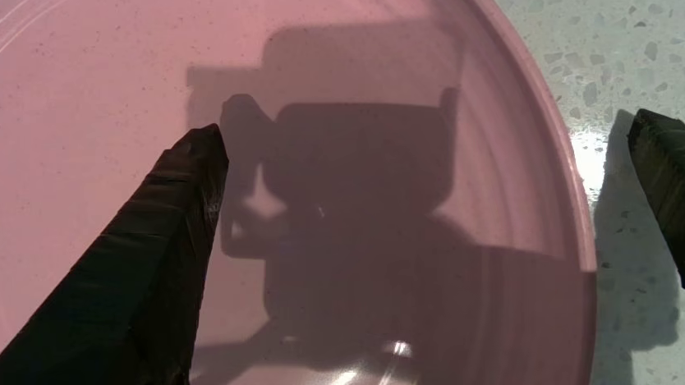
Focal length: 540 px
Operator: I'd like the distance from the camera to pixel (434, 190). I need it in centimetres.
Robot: 13.0cm
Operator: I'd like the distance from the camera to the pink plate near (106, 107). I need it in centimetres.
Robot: 14.7cm
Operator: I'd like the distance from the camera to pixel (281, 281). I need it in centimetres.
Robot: 14.3cm
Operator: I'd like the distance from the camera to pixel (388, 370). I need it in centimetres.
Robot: 13.8cm
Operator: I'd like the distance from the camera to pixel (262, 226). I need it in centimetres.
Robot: 14.2cm
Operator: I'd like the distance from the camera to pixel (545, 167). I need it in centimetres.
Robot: 11.9cm
